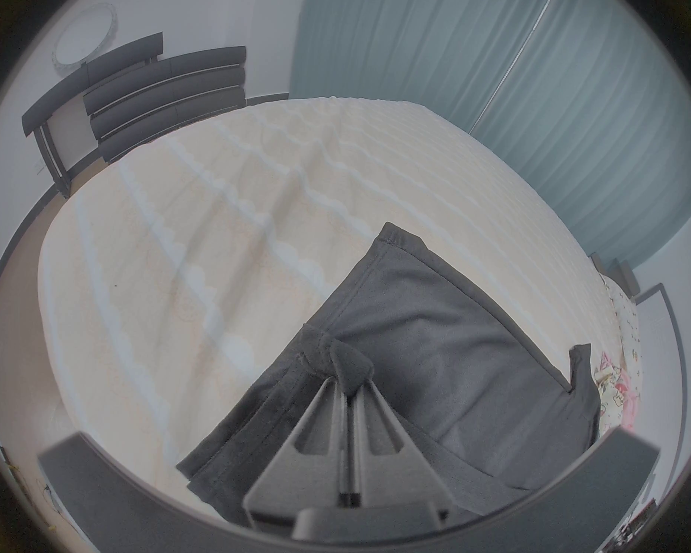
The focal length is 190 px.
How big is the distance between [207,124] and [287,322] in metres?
0.36

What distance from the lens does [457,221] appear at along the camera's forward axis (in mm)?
252

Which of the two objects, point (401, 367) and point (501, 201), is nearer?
point (401, 367)

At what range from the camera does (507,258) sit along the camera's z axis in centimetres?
25.1

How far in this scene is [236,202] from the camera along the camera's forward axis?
6.71 inches

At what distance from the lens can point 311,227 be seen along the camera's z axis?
0.577ft

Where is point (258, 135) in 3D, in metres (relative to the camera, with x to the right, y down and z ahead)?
(-0.131, -0.214, 0.241)

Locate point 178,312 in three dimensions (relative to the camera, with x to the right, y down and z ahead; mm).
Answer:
(-119, 25, 111)

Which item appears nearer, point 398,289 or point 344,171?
point 398,289

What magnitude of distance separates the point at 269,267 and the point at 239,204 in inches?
3.22

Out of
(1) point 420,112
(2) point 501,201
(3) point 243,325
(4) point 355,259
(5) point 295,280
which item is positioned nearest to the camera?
(3) point 243,325

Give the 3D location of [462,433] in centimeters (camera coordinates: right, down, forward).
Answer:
(9.0, 12.0, 10.8)

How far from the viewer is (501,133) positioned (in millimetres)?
819

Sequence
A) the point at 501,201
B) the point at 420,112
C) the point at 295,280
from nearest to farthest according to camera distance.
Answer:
1. the point at 295,280
2. the point at 501,201
3. the point at 420,112

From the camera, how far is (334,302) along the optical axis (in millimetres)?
144

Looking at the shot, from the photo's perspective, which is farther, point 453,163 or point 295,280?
point 453,163

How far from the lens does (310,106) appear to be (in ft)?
1.15

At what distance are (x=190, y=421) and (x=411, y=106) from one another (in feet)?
3.76

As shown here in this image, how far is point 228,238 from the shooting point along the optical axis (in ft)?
0.49

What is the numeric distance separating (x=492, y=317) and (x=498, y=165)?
829mm

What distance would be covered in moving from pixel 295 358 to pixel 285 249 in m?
0.09

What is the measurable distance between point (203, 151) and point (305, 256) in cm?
22.1

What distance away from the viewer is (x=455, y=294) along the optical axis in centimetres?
17.2
